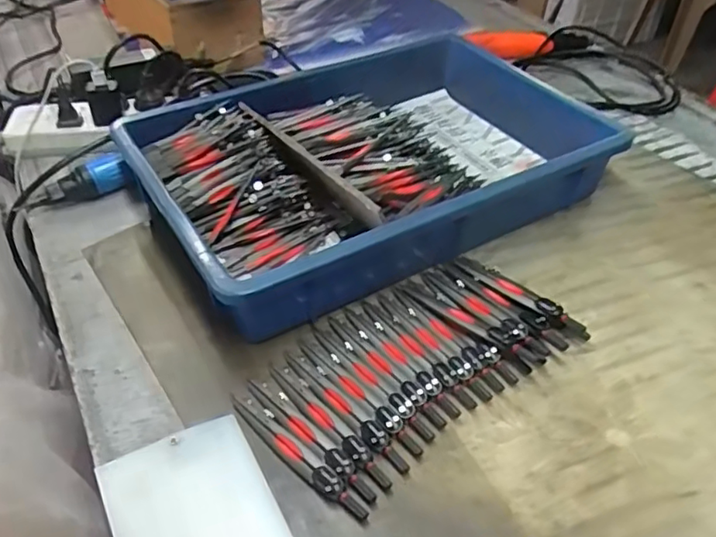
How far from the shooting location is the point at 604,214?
23.76 inches

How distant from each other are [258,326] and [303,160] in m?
0.17

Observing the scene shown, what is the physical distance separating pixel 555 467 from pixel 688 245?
29.0cm

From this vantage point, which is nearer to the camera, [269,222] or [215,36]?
[269,222]

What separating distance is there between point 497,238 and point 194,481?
13.47 inches

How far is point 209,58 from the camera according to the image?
797mm

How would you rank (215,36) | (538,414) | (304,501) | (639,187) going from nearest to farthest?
1. (304,501)
2. (538,414)
3. (639,187)
4. (215,36)

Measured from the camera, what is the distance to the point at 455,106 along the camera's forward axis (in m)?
0.75

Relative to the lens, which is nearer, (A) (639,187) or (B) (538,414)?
(B) (538,414)

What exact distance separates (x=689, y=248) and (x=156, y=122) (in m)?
0.53

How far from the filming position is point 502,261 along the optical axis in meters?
0.55

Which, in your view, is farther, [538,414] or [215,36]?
[215,36]

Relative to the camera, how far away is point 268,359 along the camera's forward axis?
46.4 centimetres

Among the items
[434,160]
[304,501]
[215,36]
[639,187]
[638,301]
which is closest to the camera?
[304,501]

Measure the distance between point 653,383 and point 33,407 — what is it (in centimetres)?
43.4

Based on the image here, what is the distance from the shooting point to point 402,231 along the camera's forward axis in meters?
0.47

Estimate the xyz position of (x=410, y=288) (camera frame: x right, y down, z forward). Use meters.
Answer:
(0.045, 0.017, 0.517)

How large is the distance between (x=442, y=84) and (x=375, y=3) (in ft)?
1.10

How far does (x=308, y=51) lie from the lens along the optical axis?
0.90 meters

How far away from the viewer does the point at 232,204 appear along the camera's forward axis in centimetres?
55.5

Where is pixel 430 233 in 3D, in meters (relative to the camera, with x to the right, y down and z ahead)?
(0.059, -0.029, 0.493)

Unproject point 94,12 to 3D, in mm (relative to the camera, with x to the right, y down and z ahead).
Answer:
(-421, -408, 963)

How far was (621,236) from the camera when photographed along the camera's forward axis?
1.898 ft
